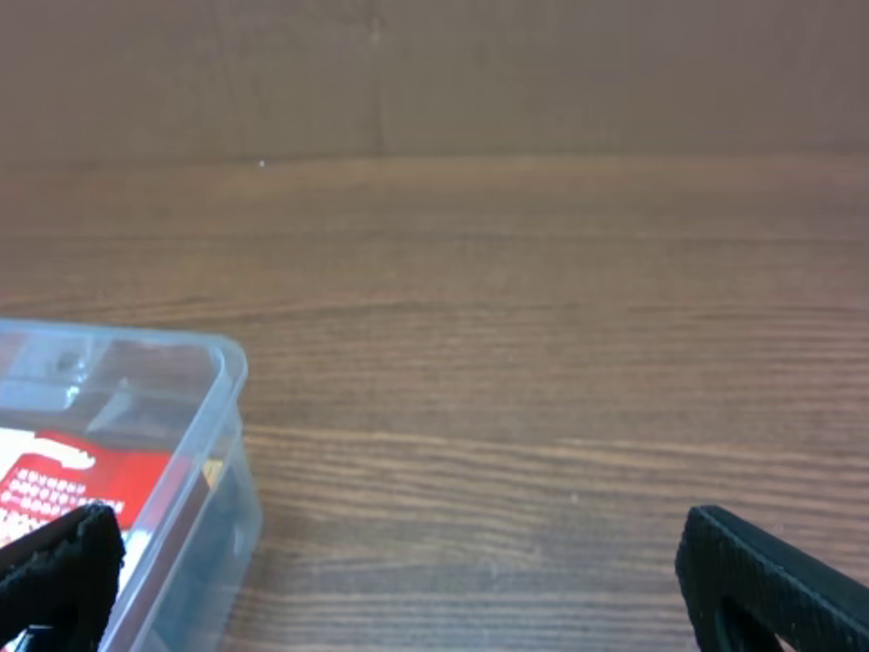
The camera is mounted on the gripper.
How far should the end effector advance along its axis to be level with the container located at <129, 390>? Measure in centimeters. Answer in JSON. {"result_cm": 15.1}
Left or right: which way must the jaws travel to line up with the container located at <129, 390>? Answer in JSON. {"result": "left"}
